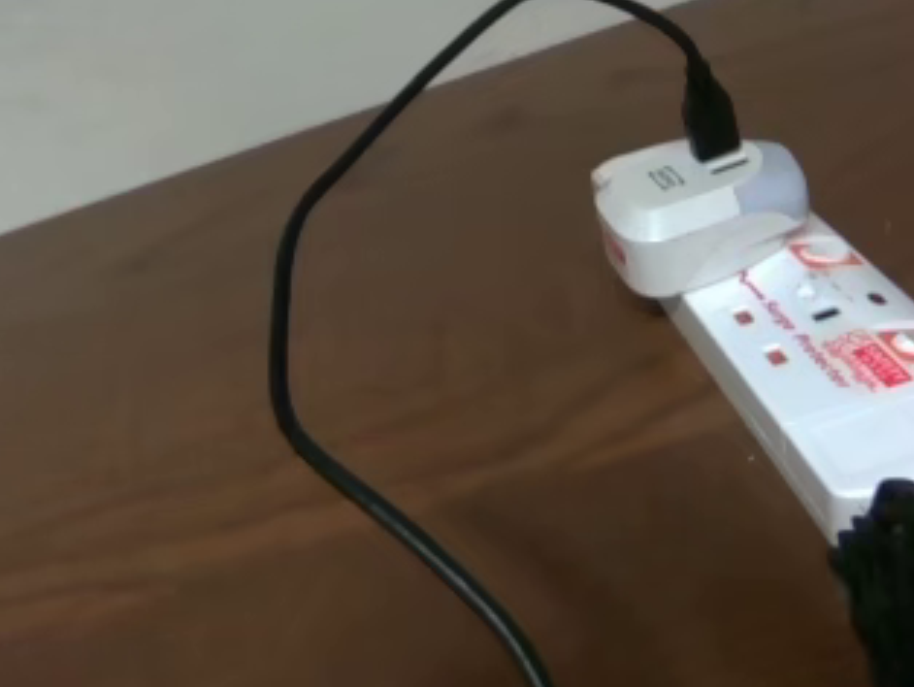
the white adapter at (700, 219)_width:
0.070 m
